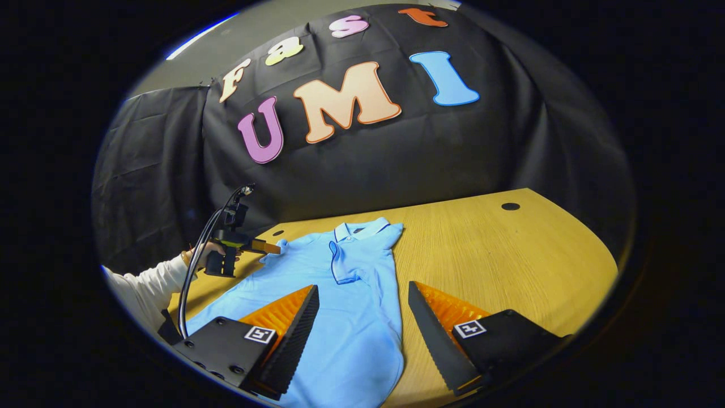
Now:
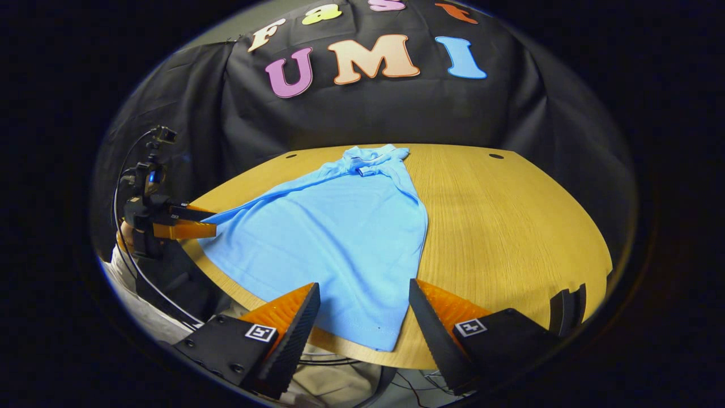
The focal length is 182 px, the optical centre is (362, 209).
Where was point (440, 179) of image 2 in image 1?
[444, 284]
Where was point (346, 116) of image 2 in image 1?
[329, 182]
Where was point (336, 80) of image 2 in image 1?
[309, 138]
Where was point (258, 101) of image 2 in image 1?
[237, 167]
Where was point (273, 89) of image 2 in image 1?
[249, 153]
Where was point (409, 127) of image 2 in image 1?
[402, 185]
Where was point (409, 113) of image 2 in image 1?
[399, 169]
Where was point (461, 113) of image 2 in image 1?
[461, 155]
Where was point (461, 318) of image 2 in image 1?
on the gripper
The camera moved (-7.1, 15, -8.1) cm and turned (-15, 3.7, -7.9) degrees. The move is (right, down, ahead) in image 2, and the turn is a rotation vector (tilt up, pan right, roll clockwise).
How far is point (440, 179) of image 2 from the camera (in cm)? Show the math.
Match in image 1: (444, 284)
Lens distortion: too large to triangulate
Depth ≈ 35.5 cm
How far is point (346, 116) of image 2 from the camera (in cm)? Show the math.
Match in image 1: (329, 182)
Lens distortion: too large to triangulate
Depth ≈ 69.2 cm
